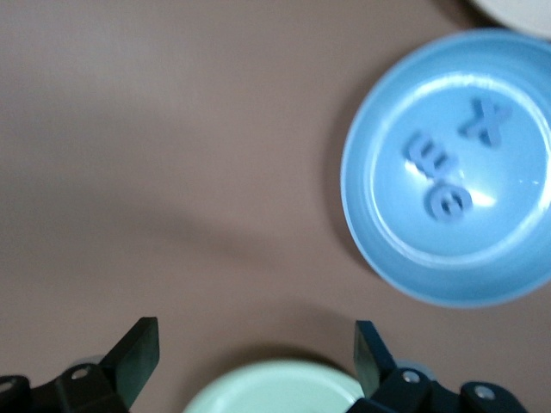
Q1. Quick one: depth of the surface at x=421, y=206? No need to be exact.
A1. From the viewpoint of this photo, the surface at x=421, y=206 is 27 cm away.

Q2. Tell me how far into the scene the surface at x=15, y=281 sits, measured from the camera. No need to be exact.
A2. In this image, the depth of the surface at x=15, y=281 is roughly 28 cm.

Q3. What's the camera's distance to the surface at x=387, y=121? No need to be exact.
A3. Seen from the camera, the surface at x=387, y=121 lies at a depth of 25 cm.

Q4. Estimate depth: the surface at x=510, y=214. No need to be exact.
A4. Relative to the camera, the surface at x=510, y=214 sits at a depth of 27 cm.

